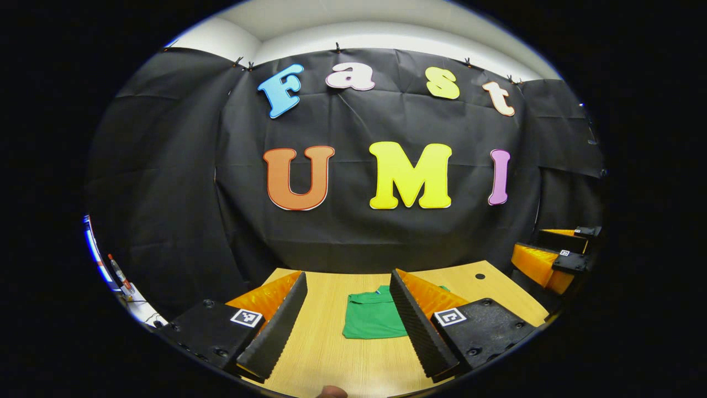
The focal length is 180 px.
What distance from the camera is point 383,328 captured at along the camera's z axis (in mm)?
396

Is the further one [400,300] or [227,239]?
[227,239]

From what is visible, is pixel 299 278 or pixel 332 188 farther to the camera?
pixel 332 188

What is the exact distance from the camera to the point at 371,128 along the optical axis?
0.660 m

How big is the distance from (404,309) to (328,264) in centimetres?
68.7

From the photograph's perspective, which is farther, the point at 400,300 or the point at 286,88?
the point at 286,88

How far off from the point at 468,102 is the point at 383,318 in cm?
111.3

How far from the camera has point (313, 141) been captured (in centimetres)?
68.3

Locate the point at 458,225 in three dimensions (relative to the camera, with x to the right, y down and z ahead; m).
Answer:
(0.455, 0.109, 0.658)

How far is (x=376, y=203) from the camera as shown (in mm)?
681

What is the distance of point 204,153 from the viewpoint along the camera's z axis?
56.8 centimetres

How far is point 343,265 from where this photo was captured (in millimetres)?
728

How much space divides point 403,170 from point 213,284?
40.47 inches

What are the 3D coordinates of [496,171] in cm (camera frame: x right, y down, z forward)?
(67.3, -17.1, 61.1)

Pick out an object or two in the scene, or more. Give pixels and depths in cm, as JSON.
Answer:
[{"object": "shirt", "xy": [371, 316], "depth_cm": 45.8}]

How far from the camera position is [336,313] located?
0.478 meters

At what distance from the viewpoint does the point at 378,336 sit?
1.184 feet

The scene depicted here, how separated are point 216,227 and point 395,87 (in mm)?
1089
